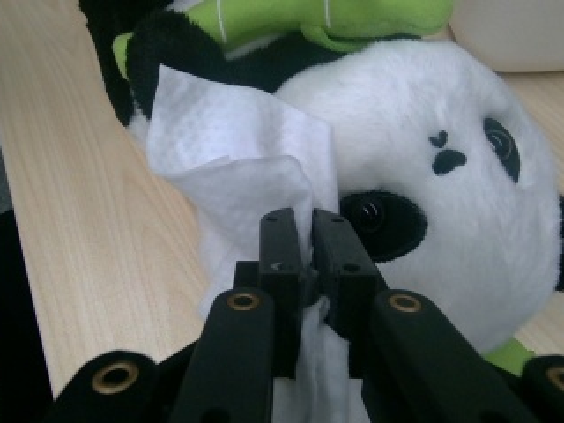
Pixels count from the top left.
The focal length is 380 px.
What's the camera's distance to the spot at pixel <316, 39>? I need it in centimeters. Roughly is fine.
14 cm.
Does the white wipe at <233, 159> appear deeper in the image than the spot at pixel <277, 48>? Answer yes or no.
No.
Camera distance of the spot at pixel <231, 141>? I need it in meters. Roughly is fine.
0.11 m.
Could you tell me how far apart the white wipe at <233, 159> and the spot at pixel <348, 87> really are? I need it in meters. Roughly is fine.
0.05 m.
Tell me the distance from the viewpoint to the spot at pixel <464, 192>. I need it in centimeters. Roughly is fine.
13 cm.
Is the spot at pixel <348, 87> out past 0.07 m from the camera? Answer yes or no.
Yes.
